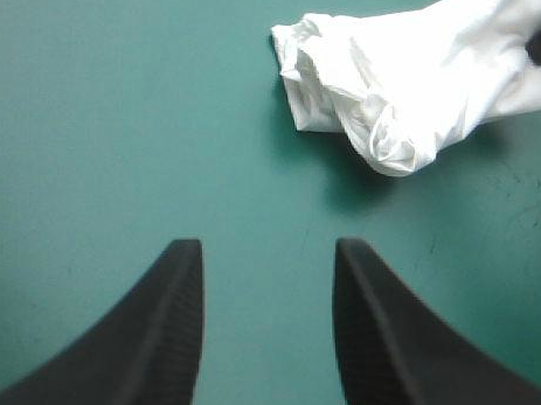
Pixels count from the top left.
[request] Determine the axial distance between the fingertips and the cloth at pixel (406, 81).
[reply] 360 millimeters
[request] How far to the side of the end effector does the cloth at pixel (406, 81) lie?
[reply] right by 117 millimeters
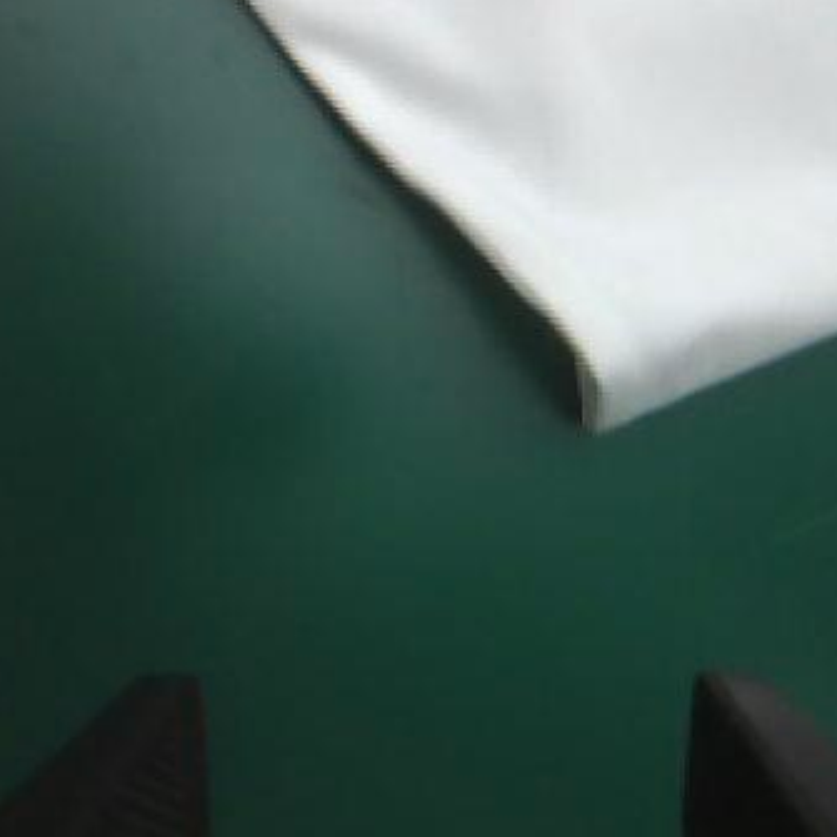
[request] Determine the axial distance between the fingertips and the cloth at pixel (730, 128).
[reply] 135 millimeters
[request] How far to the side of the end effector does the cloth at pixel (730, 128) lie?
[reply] right by 53 millimeters
